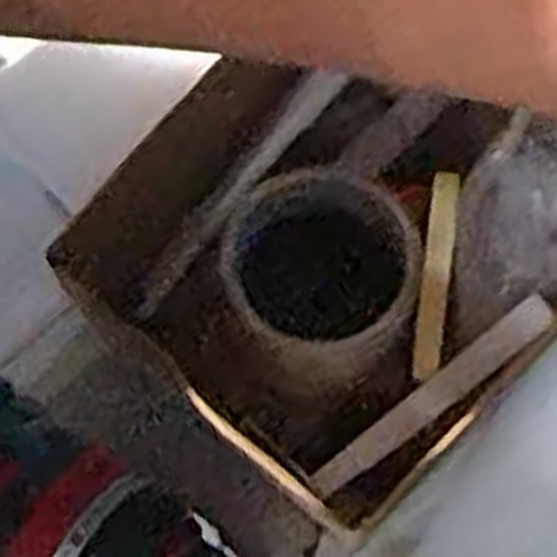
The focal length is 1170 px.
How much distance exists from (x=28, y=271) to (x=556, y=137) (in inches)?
11.47

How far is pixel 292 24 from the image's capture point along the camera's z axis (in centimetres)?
22.1

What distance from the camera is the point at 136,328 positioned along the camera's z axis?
51.0 cm

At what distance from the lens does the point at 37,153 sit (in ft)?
2.081

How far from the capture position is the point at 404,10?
211 mm

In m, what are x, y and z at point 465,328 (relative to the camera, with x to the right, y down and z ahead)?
(0.082, 0.022, 0.513)

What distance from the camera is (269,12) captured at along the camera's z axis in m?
0.219

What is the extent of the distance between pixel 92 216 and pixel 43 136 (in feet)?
0.445

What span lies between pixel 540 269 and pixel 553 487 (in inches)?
5.32

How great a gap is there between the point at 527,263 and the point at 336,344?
9.1cm

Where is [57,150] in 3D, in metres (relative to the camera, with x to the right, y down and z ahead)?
(-0.119, -0.069, 0.636)

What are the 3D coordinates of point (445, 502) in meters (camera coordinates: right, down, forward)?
(0.083, 0.111, 0.580)

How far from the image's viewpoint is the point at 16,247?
2.088 ft

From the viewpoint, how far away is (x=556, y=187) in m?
0.507

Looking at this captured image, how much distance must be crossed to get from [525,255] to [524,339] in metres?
0.037

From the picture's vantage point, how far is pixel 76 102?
638mm

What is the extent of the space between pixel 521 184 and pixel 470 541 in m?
0.182

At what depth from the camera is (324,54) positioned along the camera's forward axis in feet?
0.746

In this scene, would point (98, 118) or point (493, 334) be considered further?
point (98, 118)
